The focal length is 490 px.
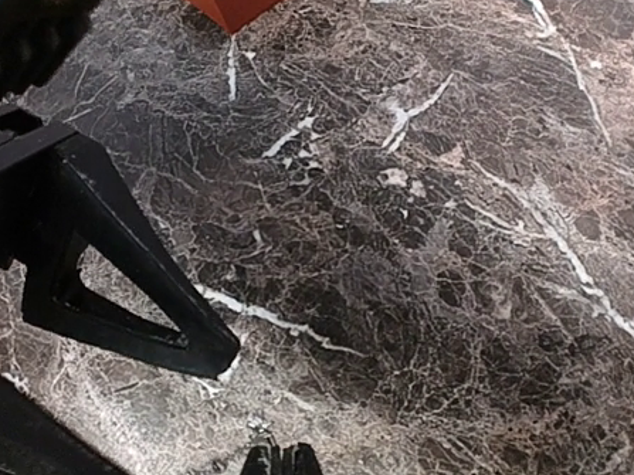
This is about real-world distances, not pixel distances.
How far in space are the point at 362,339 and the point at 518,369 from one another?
78 millimetres

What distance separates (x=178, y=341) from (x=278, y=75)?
0.741 ft

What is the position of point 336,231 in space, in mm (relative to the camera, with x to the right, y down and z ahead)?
(11, -3, 261)

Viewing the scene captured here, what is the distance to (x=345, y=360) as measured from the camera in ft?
0.765

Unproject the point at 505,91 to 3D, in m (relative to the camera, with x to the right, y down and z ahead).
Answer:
(0.117, -0.088, 0.274)

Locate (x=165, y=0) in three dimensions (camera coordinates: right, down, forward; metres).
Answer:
(-0.131, -0.208, 0.377)

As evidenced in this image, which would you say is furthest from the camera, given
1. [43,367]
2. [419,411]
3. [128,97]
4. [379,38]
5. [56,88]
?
[56,88]

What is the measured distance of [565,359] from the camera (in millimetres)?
211

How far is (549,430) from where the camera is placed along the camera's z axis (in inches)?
7.88

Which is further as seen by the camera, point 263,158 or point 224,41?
point 224,41

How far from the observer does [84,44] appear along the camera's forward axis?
0.378 metres

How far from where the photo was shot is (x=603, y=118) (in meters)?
0.254

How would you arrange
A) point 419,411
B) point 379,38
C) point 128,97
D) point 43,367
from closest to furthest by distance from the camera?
point 419,411
point 43,367
point 379,38
point 128,97

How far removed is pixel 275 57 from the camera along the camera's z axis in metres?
0.320

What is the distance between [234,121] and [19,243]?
0.649ft

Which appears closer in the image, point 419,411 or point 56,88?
point 419,411

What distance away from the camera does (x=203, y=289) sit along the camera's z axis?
0.859ft

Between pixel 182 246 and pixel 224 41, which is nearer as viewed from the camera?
pixel 182 246

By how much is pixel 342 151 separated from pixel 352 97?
4.0 cm

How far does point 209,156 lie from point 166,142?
0.037 meters

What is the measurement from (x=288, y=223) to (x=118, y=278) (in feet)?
0.357

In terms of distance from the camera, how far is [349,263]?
0.829 ft

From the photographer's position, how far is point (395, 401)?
0.724 feet
